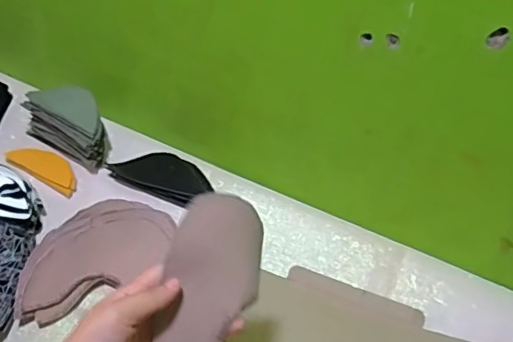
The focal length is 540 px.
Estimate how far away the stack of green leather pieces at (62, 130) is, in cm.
75.7
